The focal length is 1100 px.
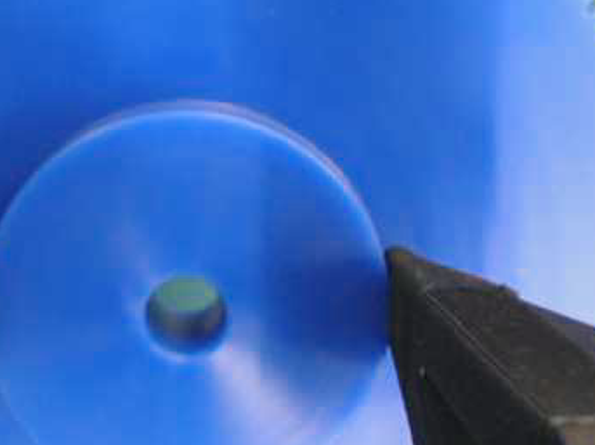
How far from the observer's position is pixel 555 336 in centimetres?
11.6

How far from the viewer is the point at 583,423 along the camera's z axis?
0.294ft

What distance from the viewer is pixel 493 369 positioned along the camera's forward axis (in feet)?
0.353

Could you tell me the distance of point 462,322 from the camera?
12.4 cm

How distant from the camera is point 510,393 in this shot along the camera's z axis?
0.330 feet
